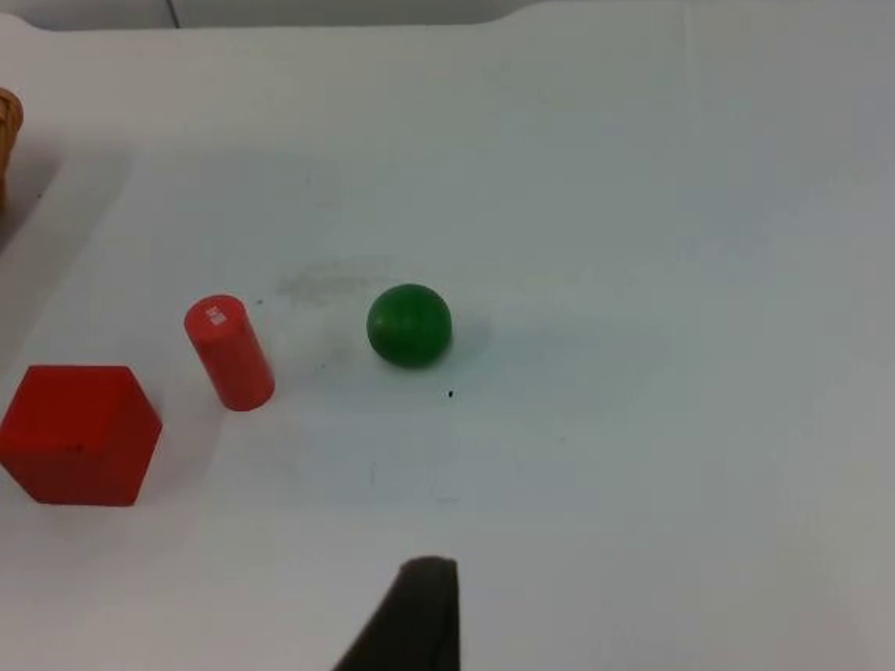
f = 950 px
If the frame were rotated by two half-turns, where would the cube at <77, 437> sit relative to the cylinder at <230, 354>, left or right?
left
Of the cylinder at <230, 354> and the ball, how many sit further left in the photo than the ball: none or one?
one
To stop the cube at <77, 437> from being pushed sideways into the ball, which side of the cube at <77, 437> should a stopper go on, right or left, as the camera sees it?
right
